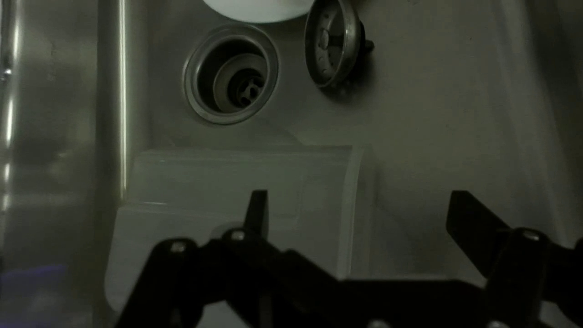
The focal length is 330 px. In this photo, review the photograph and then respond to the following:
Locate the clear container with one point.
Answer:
[227, 182]

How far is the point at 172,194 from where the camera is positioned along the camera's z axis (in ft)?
0.90

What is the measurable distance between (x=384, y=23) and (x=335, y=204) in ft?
0.59

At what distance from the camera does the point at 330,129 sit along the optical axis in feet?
0.99

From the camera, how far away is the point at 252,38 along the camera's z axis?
34.0 cm

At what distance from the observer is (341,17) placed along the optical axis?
0.26 meters

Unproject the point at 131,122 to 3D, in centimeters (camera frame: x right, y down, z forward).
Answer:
(-18.3, -4.9, 37.7)

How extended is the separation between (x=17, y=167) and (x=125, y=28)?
0.20 m

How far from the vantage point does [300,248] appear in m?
0.22

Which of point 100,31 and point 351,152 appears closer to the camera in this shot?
point 351,152

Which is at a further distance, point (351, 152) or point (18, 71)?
point (18, 71)

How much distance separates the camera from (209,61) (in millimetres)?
372

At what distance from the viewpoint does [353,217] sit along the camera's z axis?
21.1cm

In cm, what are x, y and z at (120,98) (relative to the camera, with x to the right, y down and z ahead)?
(-19.4, -7.5, 37.5)

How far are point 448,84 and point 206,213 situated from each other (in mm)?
220

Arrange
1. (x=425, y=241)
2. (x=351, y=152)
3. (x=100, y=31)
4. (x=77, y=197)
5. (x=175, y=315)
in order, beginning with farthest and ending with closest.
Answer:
(x=100, y=31)
(x=77, y=197)
(x=425, y=241)
(x=351, y=152)
(x=175, y=315)

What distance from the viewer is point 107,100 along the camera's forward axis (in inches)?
14.49

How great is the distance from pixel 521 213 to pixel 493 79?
4.09 inches
